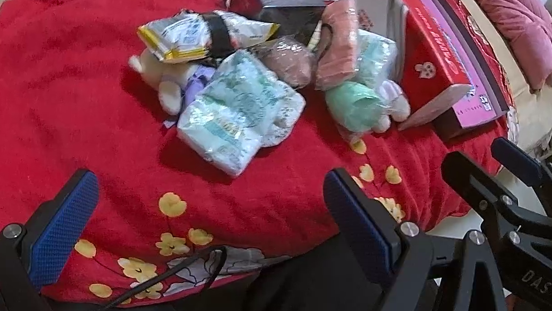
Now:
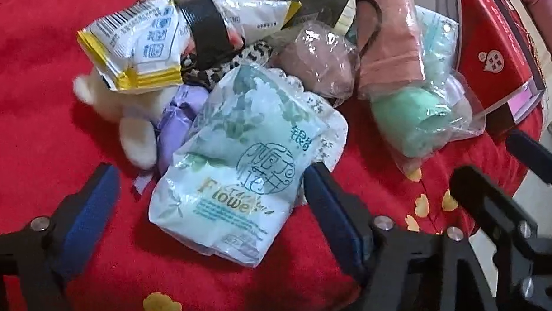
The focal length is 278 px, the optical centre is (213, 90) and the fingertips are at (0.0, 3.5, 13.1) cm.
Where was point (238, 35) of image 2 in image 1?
[237, 40]
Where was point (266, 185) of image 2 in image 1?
[247, 121]
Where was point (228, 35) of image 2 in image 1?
[230, 40]
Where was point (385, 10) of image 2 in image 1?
[336, 31]
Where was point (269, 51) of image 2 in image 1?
[256, 52]
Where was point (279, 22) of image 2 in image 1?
[264, 35]
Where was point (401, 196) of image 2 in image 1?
[347, 160]
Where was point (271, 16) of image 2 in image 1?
[259, 31]
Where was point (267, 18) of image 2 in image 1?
[256, 32]
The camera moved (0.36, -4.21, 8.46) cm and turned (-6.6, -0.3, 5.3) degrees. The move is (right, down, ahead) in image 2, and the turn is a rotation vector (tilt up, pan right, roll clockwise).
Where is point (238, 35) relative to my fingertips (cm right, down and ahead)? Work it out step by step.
Same point in image 1: (237, 40)
Lens distortion: small
With the camera's turn undone = (237, 40) rotated by (6.6, 0.3, -5.3) degrees = (233, 4)
Disparity in y = 4 − 35 = -31 px
Pixels from centre = 4 − 90 = -86 px
Depth = (focal length × move down − pixels from centre × move ahead) / disparity = (278 × (-4.21) − (-86) × 8.46) / (-31) = (-1170.38 − (-727.56)) / (-31) = -442.82 / (-31) = 14.3 cm
Right of the camera = (x − centre x) × depth / focal length = (238 − 213) × 14.3 / 278 = 1.3 cm
Down from the camera = (y − centre y) × depth / focal length = (35 − 90) × 14.3 / 278 = -2.8 cm
Offset = (right, down, depth) − fingertips = (1.3, -2.8, 14.3) − (0.0, 3.5, 13.1) = (1.3, -6.3, 1.2) cm
If I closed now, would that point be between the fingertips? no
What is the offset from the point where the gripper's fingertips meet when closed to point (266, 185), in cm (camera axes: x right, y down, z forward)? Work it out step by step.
Same point in image 1: (247, 121)
Lens distortion: small
With the camera's turn undone = (247, 121) rotated by (6.6, 0.3, -5.3) degrees = (250, 86)
Disparity in y = 86 − 185 = -99 px
Pixels from centre = 86 − 90 = -4 px
Depth = (focal length × move down − pixels from centre × move ahead) / disparity = (278 × (-4.21) − (-4) × 8.46) / (-99) = (-1170.38 − (-33.84)) / (-99) = -1136.54 / (-99) = 11.5 cm
Right of the camera ≈ 2.3 cm
Down from the camera ≈ 4.1 cm
Offset = (right, down, depth) − fingertips = (2.3, 4.1, 11.5) − (0.0, 3.5, 13.1) = (2.3, 0.6, -1.6) cm
If I closed now, would that point be between the fingertips? maybe
